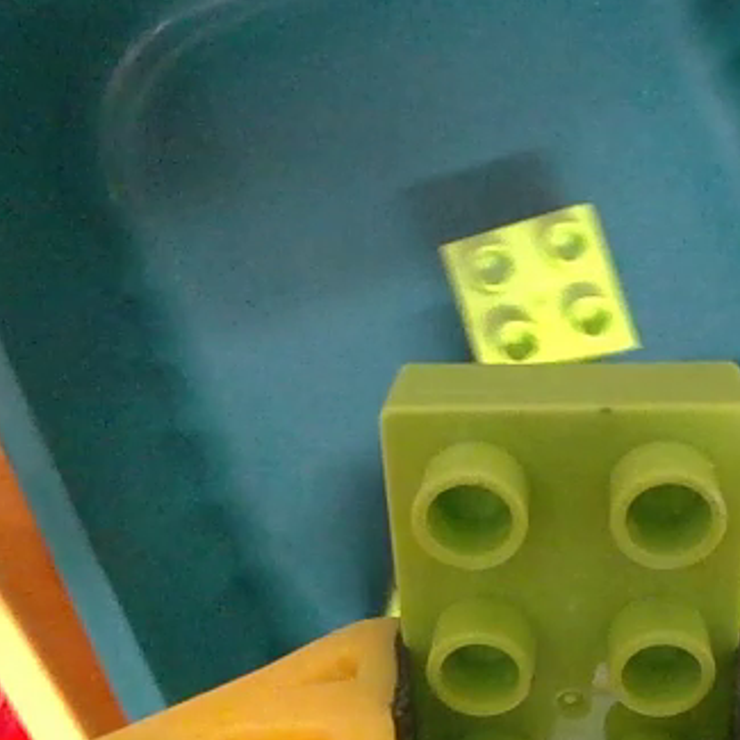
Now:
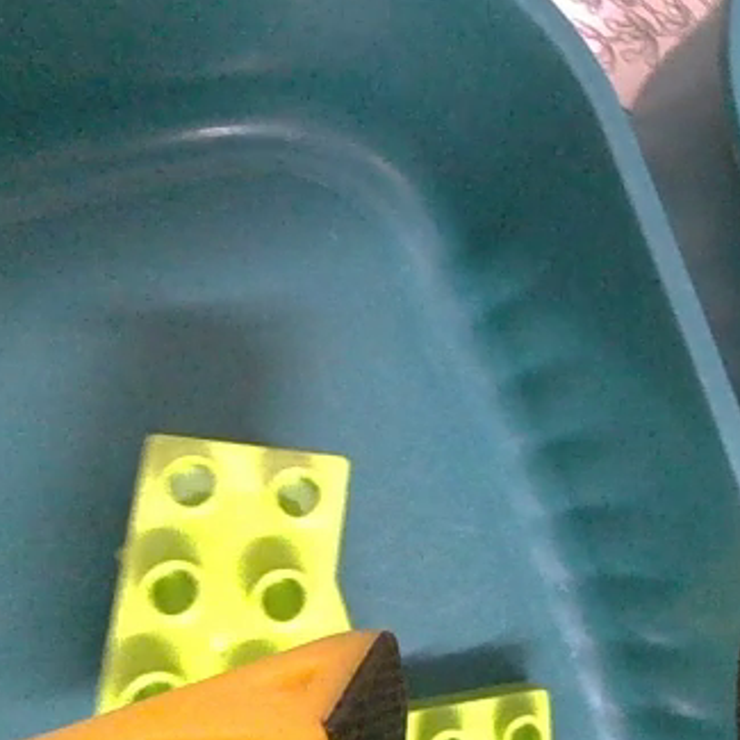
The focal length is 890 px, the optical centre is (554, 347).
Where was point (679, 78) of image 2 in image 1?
out of view
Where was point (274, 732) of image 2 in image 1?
on the gripper
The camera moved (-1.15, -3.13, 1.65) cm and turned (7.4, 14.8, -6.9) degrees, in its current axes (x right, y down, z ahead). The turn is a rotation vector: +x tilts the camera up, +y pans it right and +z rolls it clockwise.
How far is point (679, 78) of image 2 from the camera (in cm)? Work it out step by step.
Same point in image 1: out of view, so can't triangulate
Estimated depth ≈ 18.8 cm
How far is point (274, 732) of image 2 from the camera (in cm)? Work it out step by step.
Same point in image 1: it moves with the camera, so can't triangulate
Estimated depth ≈ 6.9 cm
